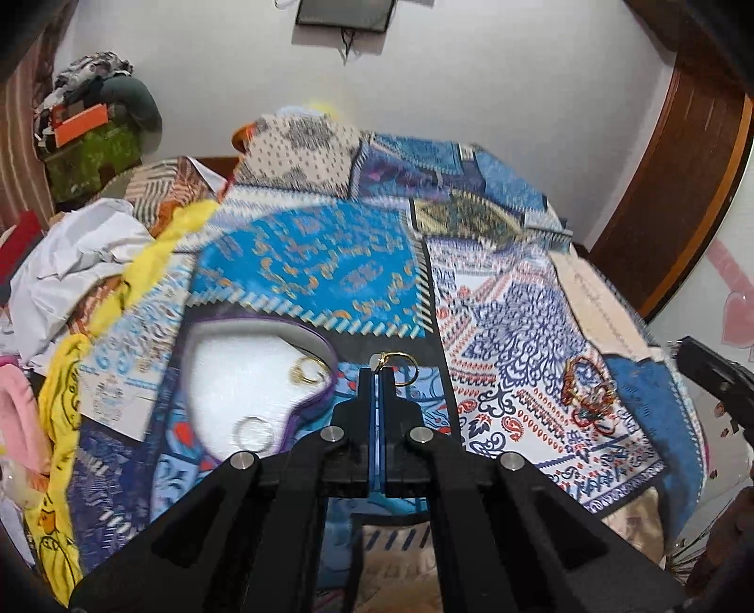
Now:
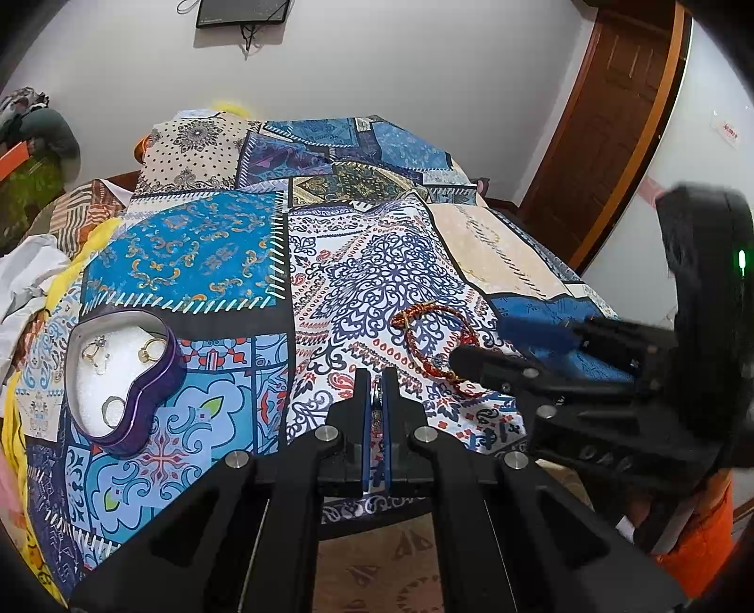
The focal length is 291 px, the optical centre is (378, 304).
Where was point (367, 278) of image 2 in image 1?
[522, 328]
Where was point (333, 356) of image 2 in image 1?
[505, 401]
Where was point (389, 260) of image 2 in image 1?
[537, 313]
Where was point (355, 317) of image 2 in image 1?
[518, 366]
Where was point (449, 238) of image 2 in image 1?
[567, 293]
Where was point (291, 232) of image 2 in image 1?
[432, 262]
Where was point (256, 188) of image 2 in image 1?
[376, 203]
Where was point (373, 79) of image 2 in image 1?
[467, 104]
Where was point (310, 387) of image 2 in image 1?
[487, 428]
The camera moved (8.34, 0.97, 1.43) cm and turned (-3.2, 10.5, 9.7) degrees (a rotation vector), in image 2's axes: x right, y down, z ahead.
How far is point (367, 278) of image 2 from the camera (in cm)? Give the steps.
In image 1: (522, 328)
Lens distortion: too large to triangulate
Estimated depth ~ 21.5 cm
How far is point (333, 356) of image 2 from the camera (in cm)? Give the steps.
In image 1: (505, 401)
Lens distortion: too large to triangulate
Estimated depth ~ 16.5 cm
